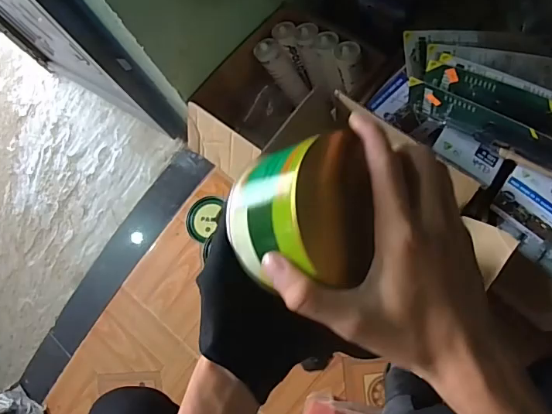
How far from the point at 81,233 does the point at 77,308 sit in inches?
7.68

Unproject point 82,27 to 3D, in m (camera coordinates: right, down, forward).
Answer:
(-0.312, -0.293, 0.680)

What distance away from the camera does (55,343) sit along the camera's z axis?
102.8cm

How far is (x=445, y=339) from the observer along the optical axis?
0.254 m

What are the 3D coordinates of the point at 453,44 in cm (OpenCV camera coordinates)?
(25.3, -25.1, 65.0)

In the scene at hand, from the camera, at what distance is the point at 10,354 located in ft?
3.572

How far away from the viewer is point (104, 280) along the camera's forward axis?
1.057 meters

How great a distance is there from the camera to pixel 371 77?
0.849 metres

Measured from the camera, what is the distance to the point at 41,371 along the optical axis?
3.364ft

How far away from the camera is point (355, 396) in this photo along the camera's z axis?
88.0 cm

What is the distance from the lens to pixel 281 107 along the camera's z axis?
1.014m

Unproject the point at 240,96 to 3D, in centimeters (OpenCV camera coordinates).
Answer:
(-7.5, -22.3, 94.1)

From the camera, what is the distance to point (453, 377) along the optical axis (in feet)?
0.833
